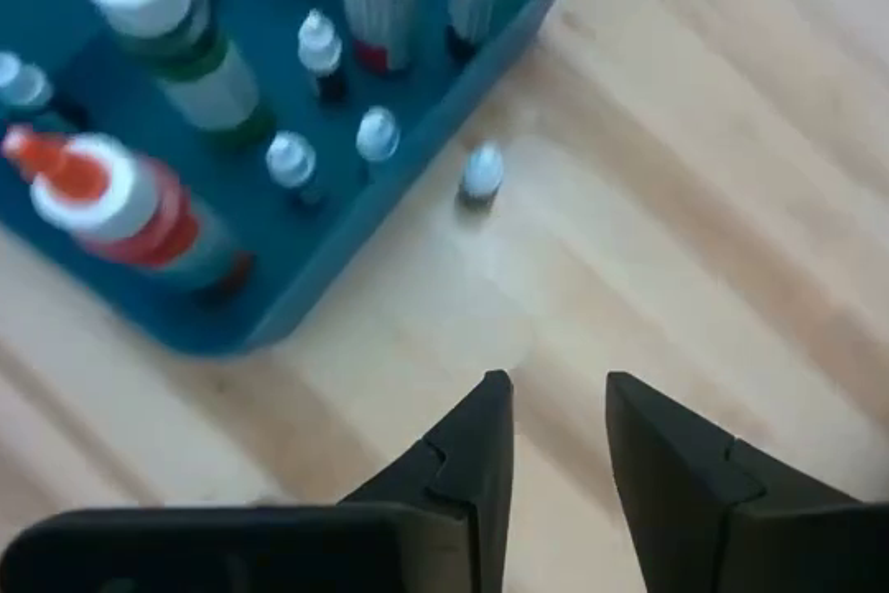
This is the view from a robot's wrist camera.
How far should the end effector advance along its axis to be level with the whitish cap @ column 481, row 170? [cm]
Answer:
14.5 cm
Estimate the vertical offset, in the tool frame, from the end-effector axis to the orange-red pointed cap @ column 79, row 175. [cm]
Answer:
up 3.7 cm
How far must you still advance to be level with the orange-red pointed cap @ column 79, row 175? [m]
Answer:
0.051 m
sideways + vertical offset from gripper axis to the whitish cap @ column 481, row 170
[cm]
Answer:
left 2.3 cm, then up 2.6 cm
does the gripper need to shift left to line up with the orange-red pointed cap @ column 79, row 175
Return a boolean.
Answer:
true
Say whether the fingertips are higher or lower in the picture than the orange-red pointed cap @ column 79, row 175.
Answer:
lower
